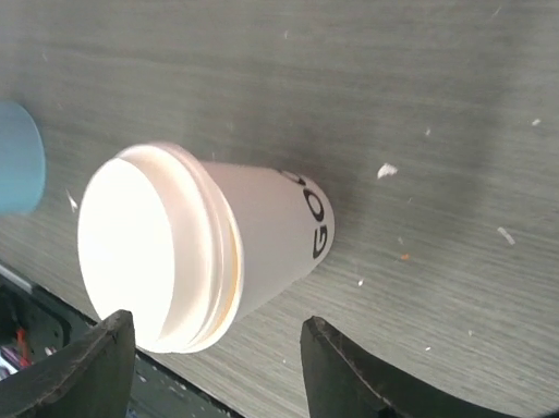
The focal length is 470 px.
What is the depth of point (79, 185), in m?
0.41
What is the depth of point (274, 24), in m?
0.27
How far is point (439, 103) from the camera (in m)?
0.23
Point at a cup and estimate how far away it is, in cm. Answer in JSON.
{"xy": [204, 233], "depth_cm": 17.4}
